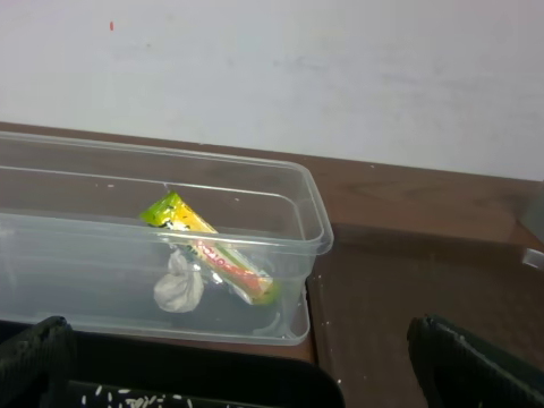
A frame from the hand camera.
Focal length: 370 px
<question>In terms of depth, which comes first from the camera: pixel x=6, y=245 or pixel x=305, y=51?
1. pixel x=305, y=51
2. pixel x=6, y=245</question>
<answer>2</answer>
<question>What's the camera's distance to pixel x=398, y=220?
1. 232 millimetres
2. 485 millimetres</question>
<answer>2</answer>
<question>How far away does pixel x=187, y=205 sit from the point where this was shot?
1. 733 millimetres
2. 493 millimetres
3. 1088 millimetres
4. 332 millimetres</question>
<answer>4</answer>
<question>For this image, is the camera closer to pixel x=217, y=61 or not, when compared with pixel x=212, y=256?
1. No
2. Yes</question>
<answer>1</answer>
<question>How far back from the lens is pixel x=34, y=28?
1. 235 millimetres
2. 487 millimetres</question>
<answer>2</answer>
<question>how far is it pixel x=34, y=28 to pixel x=305, y=51
1. 385 millimetres
2. 770 millimetres</question>
<answer>1</answer>
<question>If I drew a straight line from pixel x=217, y=61 to pixel x=187, y=205, how long would it be?
1. 596 millimetres
2. 288 millimetres
3. 140 millimetres</question>
<answer>2</answer>
<question>Could you tell me how far apart pixel x=398, y=220 and pixel x=212, y=256 really are?
1. 321 millimetres
2. 201 millimetres</question>
<answer>1</answer>
